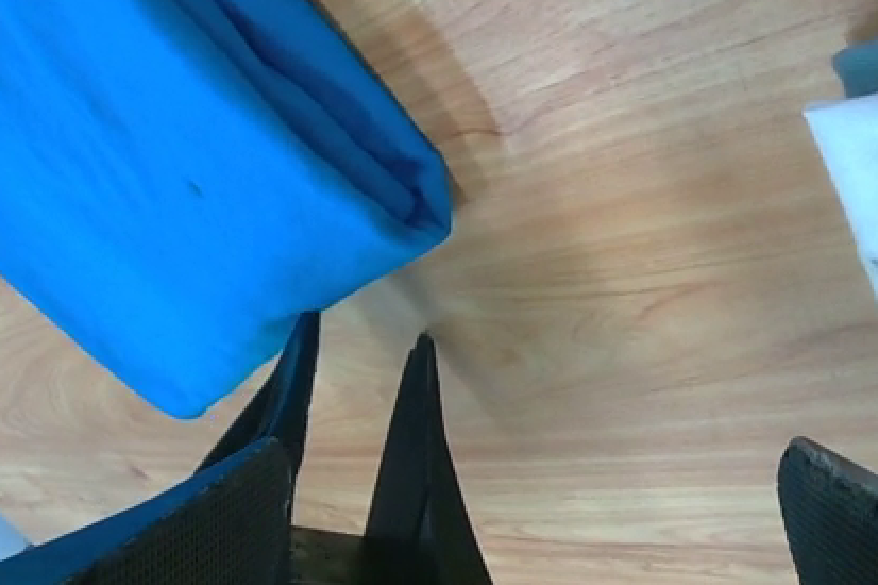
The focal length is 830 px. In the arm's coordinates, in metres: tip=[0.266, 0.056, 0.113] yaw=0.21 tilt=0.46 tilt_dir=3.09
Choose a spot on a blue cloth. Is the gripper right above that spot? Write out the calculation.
Blue cloth: at (117, 103)
Going straight down, the gripper lands at: (700, 187)
Gap right in the picture ≈ -0.165 m
Gap up in the picture ≈ 0.006 m
Picture right, in the arm's axes = (cos(yaw), sin(yaw)) = (cos(0.21), sin(0.21)) = (0.978, 0.208)
Picture up, in the arm's axes = (-sin(yaw), cos(yaw)) = (-0.208, 0.978)
Move = gap right · picture right + gap up · picture up = -0.165 · (0.978, 0.208) + 0.006 · (-0.208, 0.978) = (-0.163, -0.028) m
Target = tip + move = (0.266, 0.056) + (-0.163, -0.028) = (0.103, 0.028) m
Length of the move = √((-0.163)² + (-0.028)²) = 0.165 m
Lined up (within 0.02 m)? 0.165 ≥ 0.02, so no
